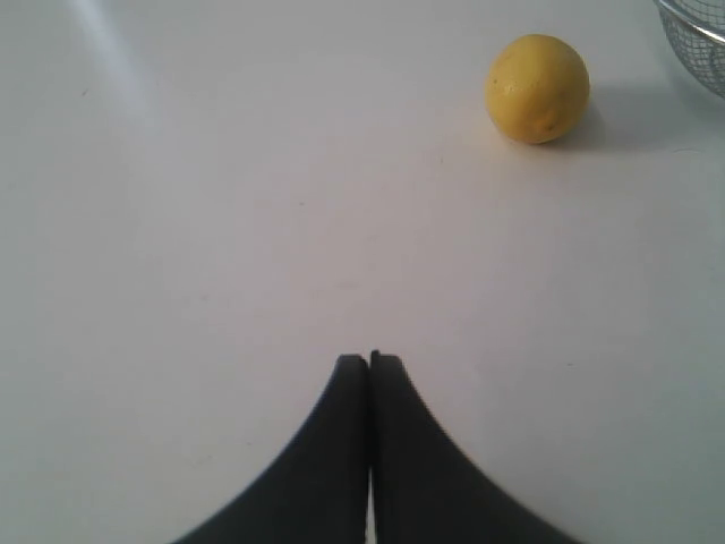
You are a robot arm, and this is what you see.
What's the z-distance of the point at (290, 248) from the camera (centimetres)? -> Maybe 29.7 centimetres.
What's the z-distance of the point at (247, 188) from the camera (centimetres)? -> Maybe 33.6 centimetres.
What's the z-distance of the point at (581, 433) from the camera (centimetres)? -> Maybe 21.4 centimetres.
